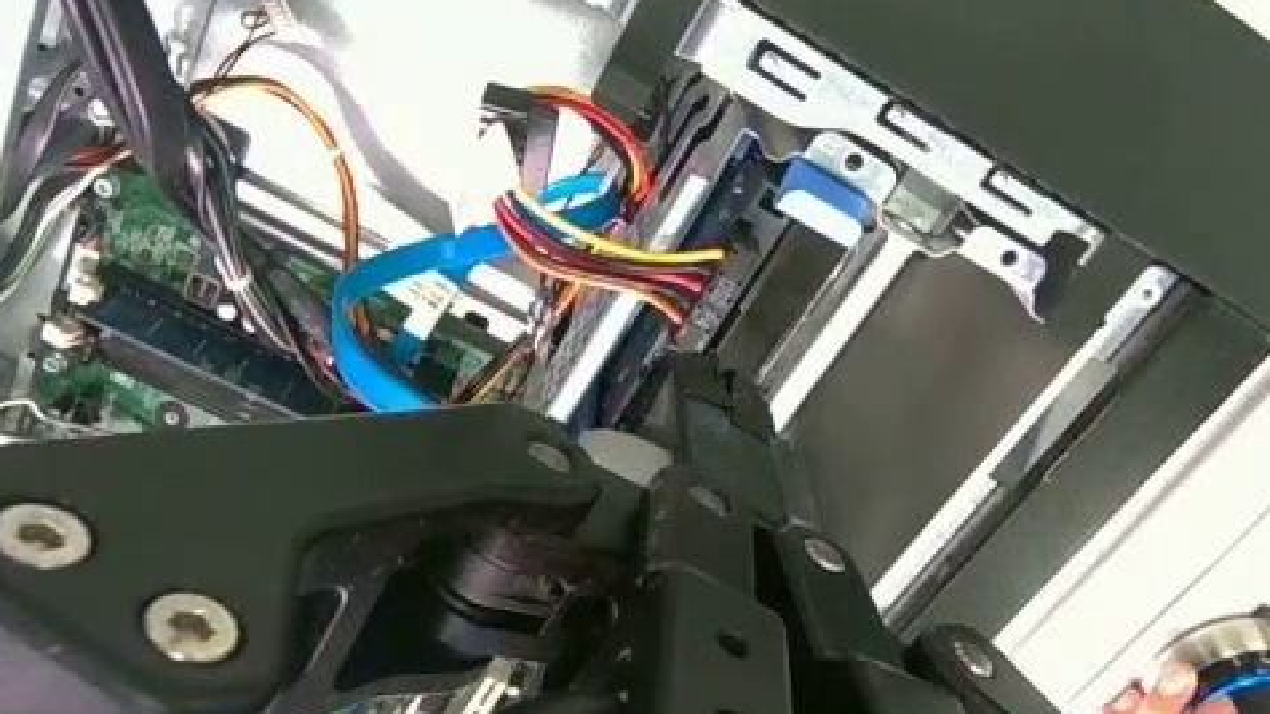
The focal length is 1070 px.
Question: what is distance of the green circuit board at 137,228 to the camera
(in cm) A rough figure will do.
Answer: 35 centimeters

